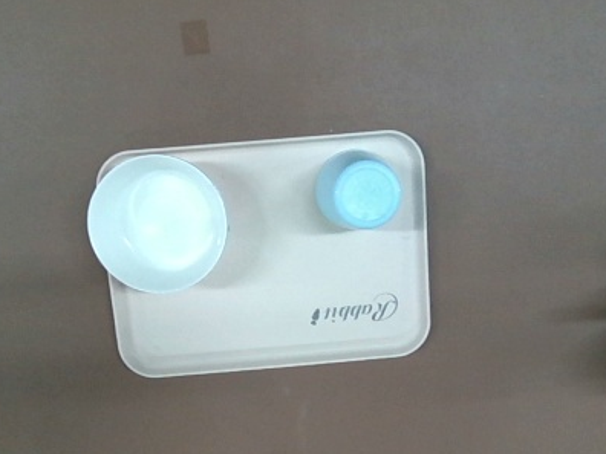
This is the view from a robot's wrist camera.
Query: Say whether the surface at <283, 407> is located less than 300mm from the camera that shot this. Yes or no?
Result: no
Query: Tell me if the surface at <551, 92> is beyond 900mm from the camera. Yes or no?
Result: no
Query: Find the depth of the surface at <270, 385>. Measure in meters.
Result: around 0.586m
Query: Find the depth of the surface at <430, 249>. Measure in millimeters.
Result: around 582mm
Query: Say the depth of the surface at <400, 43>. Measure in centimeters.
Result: around 55.8cm
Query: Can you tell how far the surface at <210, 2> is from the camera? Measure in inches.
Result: around 21.4in
